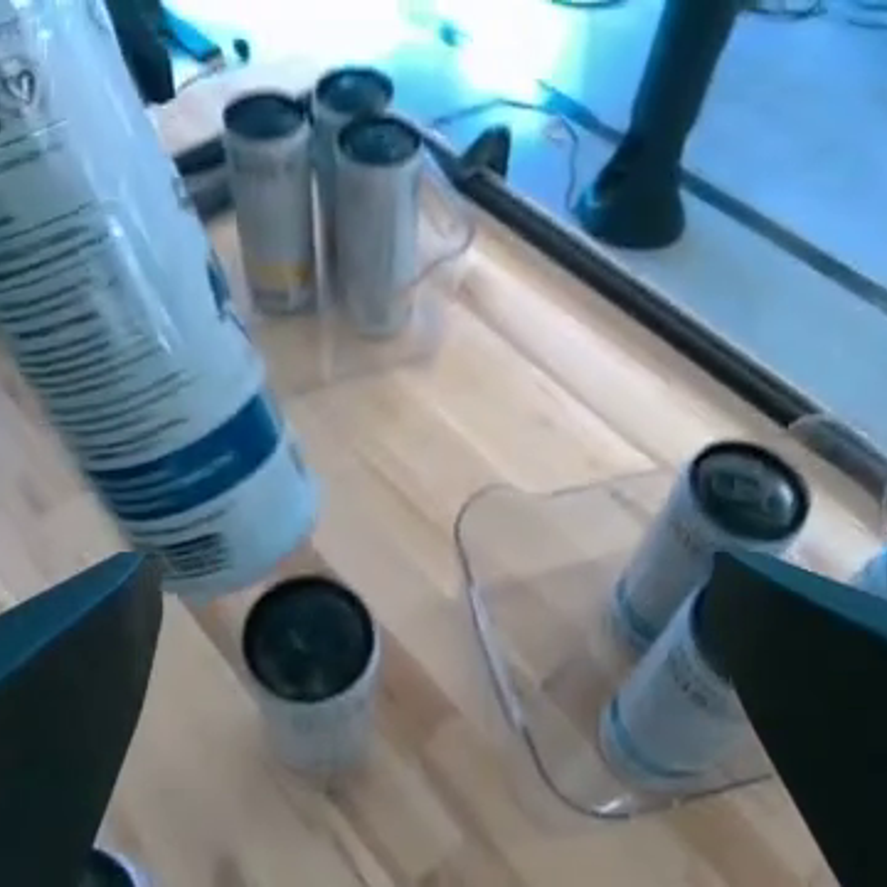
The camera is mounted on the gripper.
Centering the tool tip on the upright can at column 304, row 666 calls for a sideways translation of 3.6 centimeters to the left.
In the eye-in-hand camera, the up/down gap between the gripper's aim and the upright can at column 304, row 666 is 13.8 centimeters down.
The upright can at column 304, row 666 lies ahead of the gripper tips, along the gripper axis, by 16.9 centimeters.
